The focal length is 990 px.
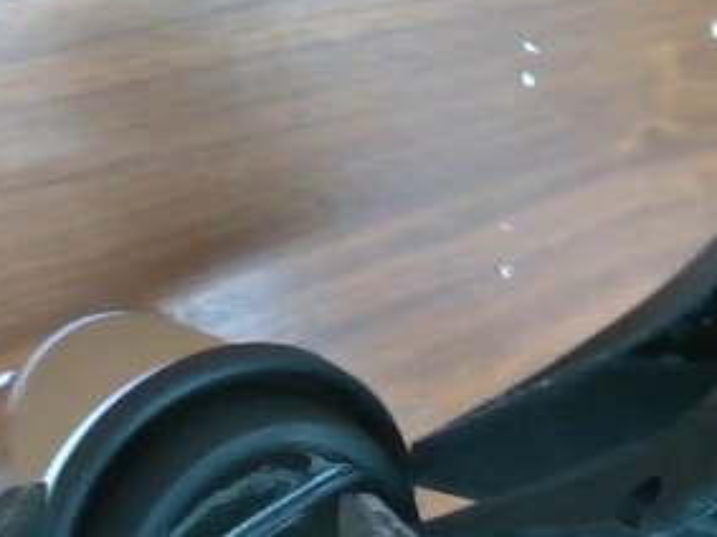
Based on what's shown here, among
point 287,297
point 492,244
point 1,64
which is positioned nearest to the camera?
point 1,64

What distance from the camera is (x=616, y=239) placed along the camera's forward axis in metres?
0.37

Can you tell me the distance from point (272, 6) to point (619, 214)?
15.4 centimetres

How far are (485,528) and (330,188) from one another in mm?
152

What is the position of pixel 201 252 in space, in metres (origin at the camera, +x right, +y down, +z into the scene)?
(-0.047, -0.005, 0.291)

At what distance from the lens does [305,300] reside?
1.024ft

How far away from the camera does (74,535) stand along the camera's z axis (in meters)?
0.18

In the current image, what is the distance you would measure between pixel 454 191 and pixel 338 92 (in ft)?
0.18

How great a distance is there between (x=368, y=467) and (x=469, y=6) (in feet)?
0.57

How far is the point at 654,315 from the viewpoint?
0.19 meters

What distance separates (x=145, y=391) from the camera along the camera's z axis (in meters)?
0.19

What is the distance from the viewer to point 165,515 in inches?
7.06

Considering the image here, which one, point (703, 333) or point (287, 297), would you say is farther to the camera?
point (287, 297)

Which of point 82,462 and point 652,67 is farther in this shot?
point 652,67

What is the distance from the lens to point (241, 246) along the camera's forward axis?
298 millimetres

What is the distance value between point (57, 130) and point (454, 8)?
13.1 cm

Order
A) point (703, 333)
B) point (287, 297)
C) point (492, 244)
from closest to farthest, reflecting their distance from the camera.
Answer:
1. point (703, 333)
2. point (287, 297)
3. point (492, 244)

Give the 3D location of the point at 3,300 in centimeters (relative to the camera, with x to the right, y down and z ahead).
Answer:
(-9.8, 0.9, 26.5)

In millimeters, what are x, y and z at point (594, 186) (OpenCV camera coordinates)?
(82, -28, 361)

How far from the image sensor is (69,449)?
191 millimetres

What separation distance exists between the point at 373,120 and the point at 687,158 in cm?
13.5

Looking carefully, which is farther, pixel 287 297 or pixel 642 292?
pixel 642 292

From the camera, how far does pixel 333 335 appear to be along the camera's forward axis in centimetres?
32.0
